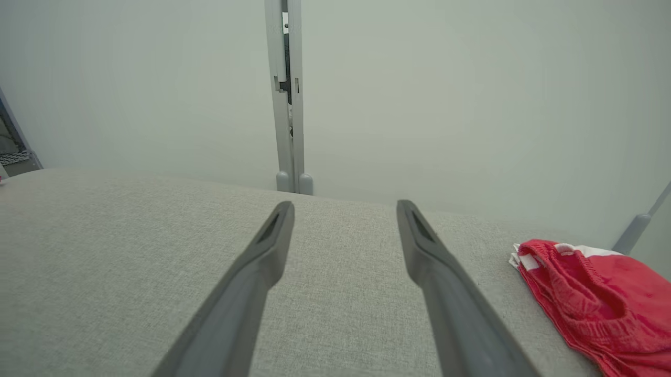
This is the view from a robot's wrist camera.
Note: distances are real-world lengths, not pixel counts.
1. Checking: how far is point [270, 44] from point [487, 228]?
Straight line: 59.1 centimeters.
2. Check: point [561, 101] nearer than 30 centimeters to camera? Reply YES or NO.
NO.
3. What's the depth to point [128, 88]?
Maybe 71.8 centimeters.
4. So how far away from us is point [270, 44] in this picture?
I'd say 60.9 centimeters.
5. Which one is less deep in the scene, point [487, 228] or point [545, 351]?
Point [545, 351], I think.
